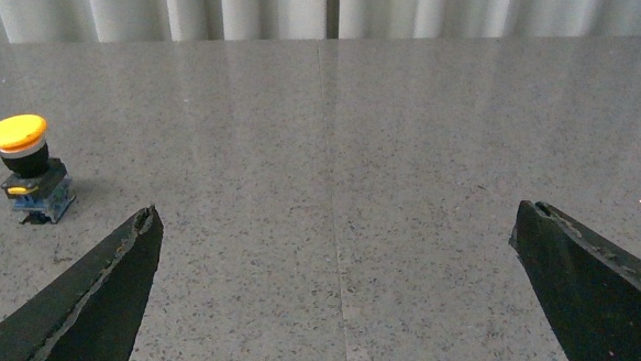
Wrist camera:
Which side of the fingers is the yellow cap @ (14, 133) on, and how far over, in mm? 193 mm left
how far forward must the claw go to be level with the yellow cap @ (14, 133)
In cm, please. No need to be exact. 17 cm
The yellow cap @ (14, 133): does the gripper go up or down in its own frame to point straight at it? down
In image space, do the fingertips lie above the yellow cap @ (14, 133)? no
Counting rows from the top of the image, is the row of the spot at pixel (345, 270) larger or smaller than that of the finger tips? larger
